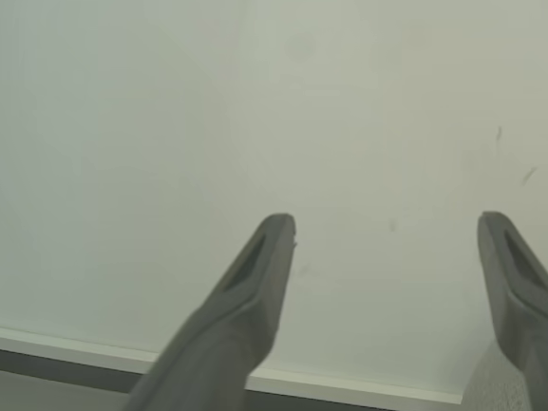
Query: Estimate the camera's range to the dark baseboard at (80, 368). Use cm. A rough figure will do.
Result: About 65cm
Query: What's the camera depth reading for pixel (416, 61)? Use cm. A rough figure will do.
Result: About 38cm
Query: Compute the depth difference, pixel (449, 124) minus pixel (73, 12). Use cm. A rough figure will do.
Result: About -9cm
